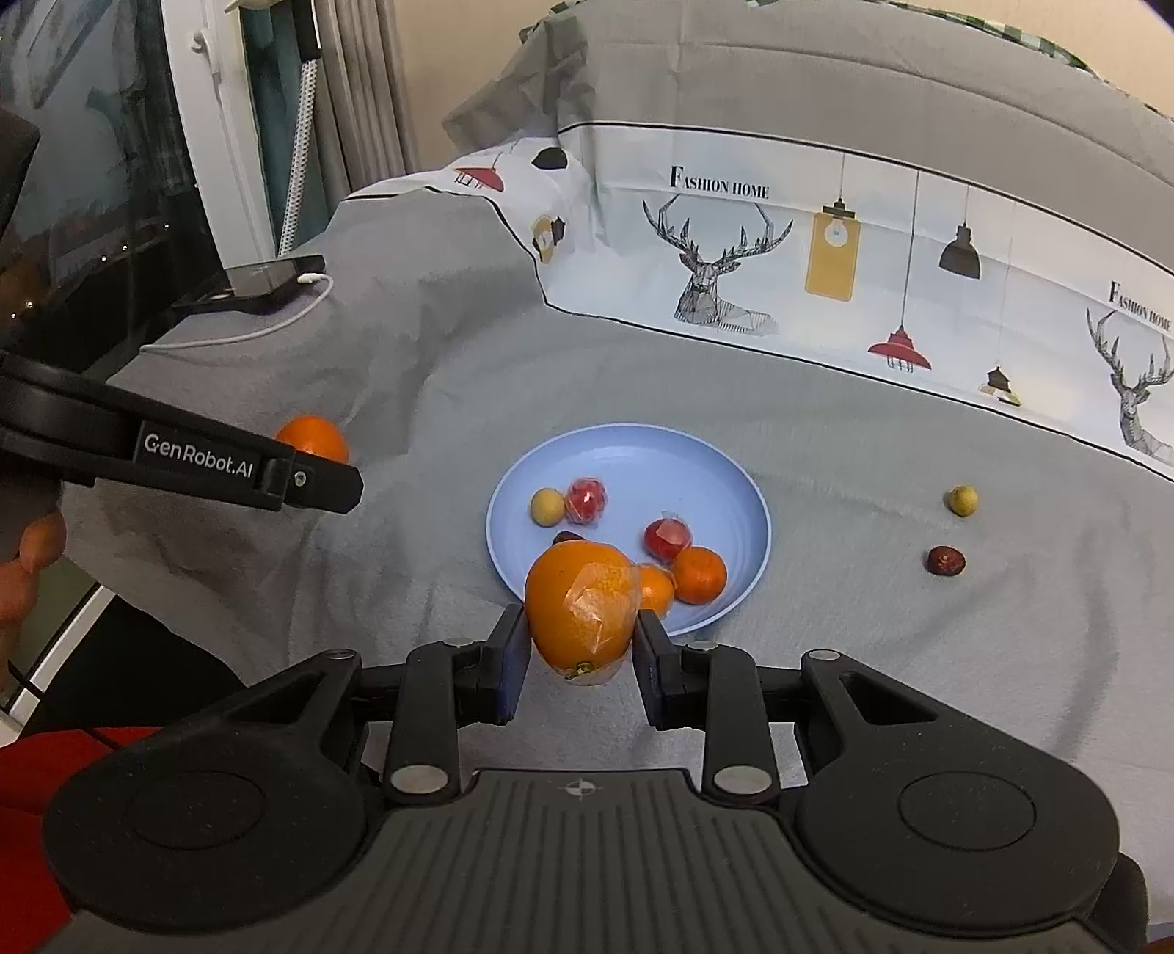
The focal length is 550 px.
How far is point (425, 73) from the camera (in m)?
0.828
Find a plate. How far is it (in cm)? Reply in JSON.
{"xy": [650, 468], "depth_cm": 43.2}
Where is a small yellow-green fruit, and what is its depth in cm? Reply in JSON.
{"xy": [548, 505], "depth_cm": 39.0}
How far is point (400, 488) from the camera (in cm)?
43.2
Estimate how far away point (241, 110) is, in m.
0.694
